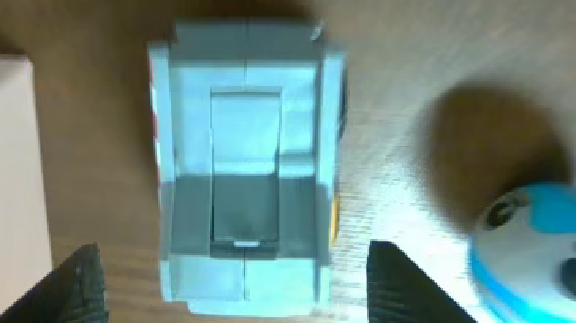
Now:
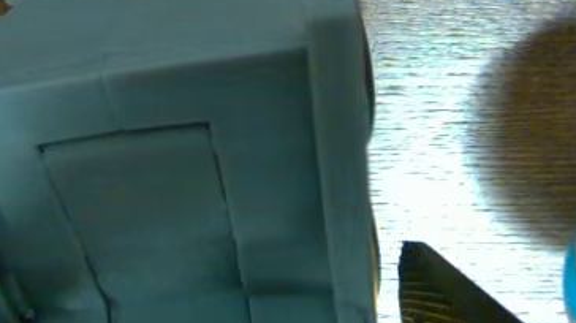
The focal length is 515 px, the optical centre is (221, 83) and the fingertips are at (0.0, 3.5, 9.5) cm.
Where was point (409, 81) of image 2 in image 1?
[374, 117]
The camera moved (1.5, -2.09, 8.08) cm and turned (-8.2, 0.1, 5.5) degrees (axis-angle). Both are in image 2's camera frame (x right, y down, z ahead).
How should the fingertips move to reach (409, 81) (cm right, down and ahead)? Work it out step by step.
Match in image 1: (374, 117)
Lens distortion: small
Corrected for the turn = (374, 117) rotated by (8.2, -0.1, -5.5) degrees = (372, 28)
Parallax in y = 28 - 81 = -53 px
Pixels from centre = 28 - 83 = -55 px
Depth = (focal length · move down - pixels from centre · move ahead) / parallax = (515 · (-2.09) - (-55) · 8.08) / (-53) = (-1076.35 - (-444.4)) / (-53) = -631.95 / (-53) = 11.9 cm
Right of the camera = (x - centre x) · depth / focal length = (409 - 221) · 11.9 / 515 = 4.3 cm
Down from the camera = (y - centre y) · depth / focal length = (81 - 83) · 11.9 / 515 = 0.0 cm
From the fingertips = (right, down, depth) - fingertips = (4.3, 0.0, 11.9) - (0.0, 3.5, 9.5) = (4.3, -3.5, 2.4) cm
If I closed now, would that point be between the fingertips? no
